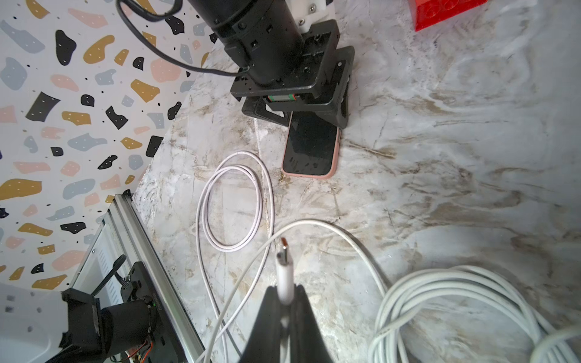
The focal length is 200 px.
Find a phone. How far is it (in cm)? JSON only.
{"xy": [311, 147], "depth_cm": 25.4}
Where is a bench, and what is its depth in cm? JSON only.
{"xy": [440, 175], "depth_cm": 19.5}
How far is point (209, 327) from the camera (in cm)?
28.7
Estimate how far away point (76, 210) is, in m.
0.472
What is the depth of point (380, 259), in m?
0.204
